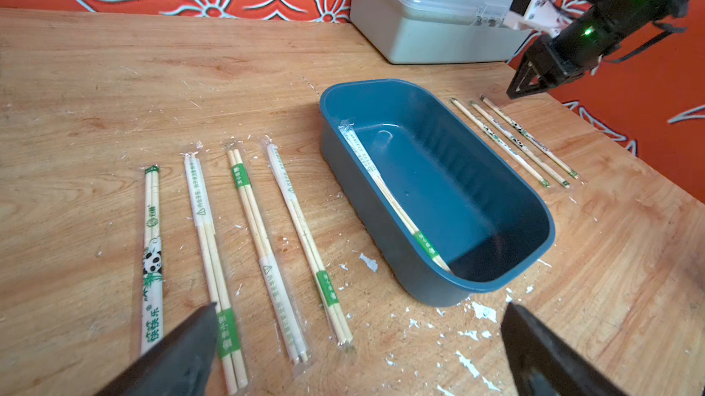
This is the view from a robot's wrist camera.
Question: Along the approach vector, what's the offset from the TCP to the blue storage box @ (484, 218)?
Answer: 7.7 in

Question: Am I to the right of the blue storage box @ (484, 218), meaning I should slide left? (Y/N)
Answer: N

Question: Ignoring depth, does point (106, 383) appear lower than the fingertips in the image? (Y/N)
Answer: Y

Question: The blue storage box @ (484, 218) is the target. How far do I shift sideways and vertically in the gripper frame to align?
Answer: 5.7 in right and 4.5 in down

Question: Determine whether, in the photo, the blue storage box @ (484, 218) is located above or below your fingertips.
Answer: above

